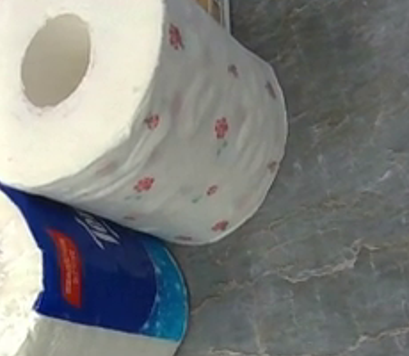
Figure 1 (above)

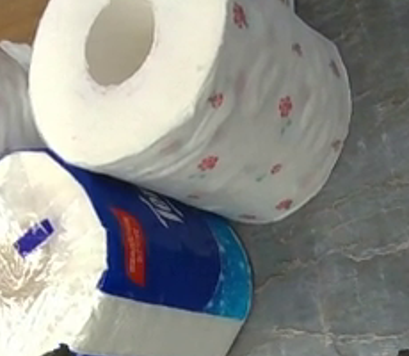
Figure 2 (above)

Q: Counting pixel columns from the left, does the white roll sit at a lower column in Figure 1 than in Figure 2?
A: yes
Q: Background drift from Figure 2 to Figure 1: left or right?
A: left
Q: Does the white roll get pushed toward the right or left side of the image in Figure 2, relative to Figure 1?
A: right
